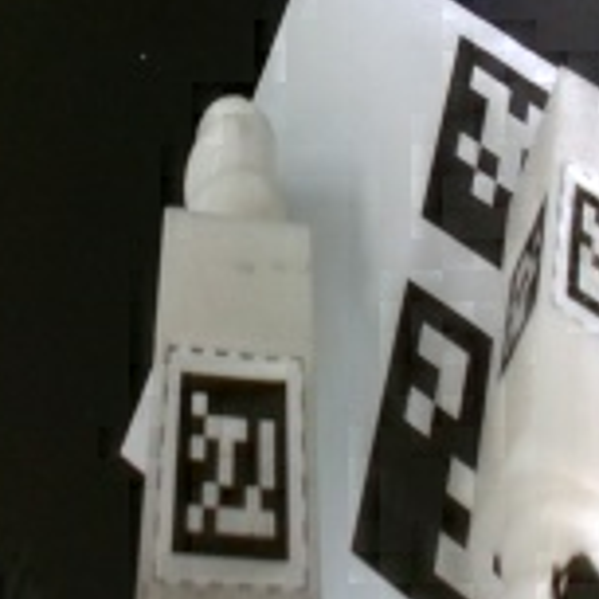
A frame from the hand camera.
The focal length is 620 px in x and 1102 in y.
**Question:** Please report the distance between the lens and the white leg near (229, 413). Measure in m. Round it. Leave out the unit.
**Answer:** 0.11

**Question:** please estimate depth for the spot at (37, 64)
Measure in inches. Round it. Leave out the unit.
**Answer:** 7

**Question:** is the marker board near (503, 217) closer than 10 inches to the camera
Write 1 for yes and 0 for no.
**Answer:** 1

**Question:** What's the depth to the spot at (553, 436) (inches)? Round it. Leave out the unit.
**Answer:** 5

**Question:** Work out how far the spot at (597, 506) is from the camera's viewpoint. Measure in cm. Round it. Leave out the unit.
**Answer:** 12

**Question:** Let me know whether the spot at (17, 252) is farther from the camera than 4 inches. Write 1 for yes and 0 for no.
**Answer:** 1

